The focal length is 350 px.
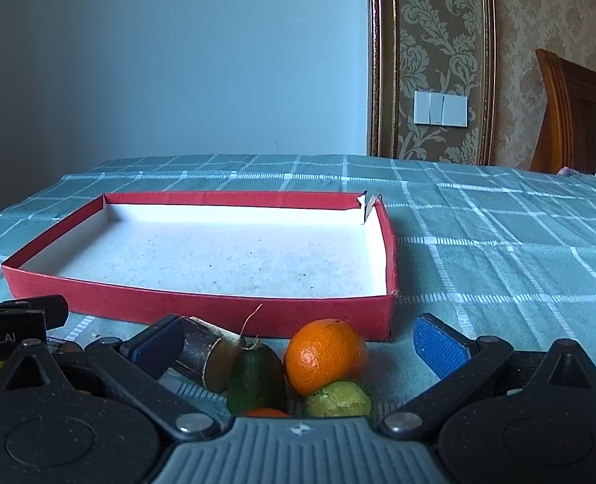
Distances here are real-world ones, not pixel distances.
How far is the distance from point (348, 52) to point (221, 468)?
0.984 m

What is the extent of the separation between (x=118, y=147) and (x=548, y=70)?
1.361m

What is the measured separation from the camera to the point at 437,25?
78.4 centimetres

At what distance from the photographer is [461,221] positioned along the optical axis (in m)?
0.398

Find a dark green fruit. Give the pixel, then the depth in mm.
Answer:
(254,374), 158 mm

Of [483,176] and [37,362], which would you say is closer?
[37,362]

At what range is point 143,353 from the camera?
0.307ft

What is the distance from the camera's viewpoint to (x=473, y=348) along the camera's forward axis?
9.1cm

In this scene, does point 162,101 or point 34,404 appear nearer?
point 34,404

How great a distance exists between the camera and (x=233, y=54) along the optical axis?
0.824 meters

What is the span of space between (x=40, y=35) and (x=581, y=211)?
1.348 metres

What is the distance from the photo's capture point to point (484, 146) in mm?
941

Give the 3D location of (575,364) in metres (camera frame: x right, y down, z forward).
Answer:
(0.071, 0.032, 0.067)

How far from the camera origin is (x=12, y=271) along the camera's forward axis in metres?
0.223

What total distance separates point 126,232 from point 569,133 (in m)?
1.238

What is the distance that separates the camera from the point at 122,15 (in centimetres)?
73.2

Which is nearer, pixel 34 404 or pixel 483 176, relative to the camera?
pixel 34 404

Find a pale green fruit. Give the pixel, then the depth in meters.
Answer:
(337, 400), 0.141 meters

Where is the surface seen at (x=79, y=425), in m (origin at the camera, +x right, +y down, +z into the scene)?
(-0.039, 0.033, 0.049)
